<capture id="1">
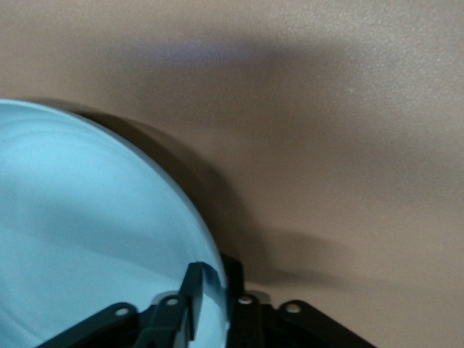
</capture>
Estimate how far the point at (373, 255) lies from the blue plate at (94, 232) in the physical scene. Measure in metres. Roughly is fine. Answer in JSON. {"answer_m": 0.15}
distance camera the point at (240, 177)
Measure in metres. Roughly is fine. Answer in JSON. {"answer_m": 0.14}
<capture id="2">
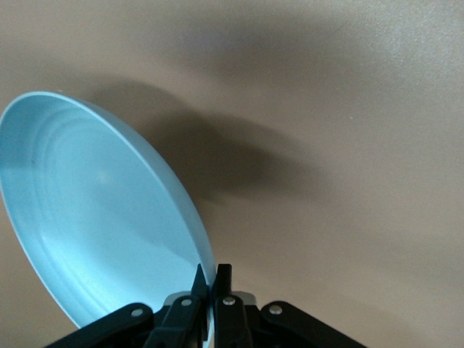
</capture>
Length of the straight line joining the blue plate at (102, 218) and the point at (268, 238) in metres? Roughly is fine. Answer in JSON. {"answer_m": 0.14}
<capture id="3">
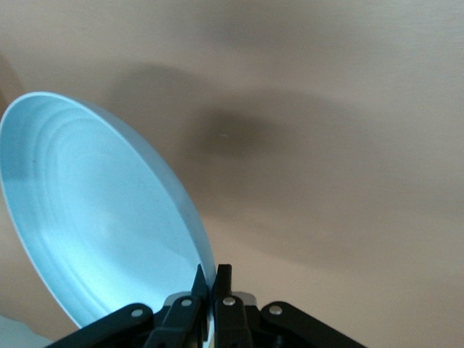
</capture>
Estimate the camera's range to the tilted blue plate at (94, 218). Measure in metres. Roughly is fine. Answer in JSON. {"answer_m": 0.21}
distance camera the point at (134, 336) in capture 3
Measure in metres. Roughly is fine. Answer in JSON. {"answer_m": 0.10}
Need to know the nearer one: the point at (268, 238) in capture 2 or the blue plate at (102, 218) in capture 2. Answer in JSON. {"answer": "blue plate at (102, 218) in capture 2"}
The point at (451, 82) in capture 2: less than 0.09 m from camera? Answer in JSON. {"answer": false}
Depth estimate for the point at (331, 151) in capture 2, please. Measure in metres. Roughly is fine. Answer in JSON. {"answer_m": 0.20}
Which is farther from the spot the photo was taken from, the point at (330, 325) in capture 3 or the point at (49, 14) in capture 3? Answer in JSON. {"answer": "point at (330, 325) in capture 3"}
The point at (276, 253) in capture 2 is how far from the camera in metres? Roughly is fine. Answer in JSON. {"answer_m": 0.26}
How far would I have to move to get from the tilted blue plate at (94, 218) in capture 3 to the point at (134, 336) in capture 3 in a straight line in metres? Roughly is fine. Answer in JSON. {"answer_m": 0.13}
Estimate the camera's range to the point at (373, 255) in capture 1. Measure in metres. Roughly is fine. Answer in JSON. {"answer_m": 0.14}
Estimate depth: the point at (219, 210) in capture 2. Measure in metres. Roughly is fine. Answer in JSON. {"answer_m": 0.25}
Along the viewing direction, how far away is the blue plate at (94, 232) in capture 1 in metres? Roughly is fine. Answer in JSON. {"answer_m": 0.16}
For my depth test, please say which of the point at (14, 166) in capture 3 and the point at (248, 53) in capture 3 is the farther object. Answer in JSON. {"answer": "point at (248, 53) in capture 3"}
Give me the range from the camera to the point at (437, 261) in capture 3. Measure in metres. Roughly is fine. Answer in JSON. {"answer_m": 0.29}
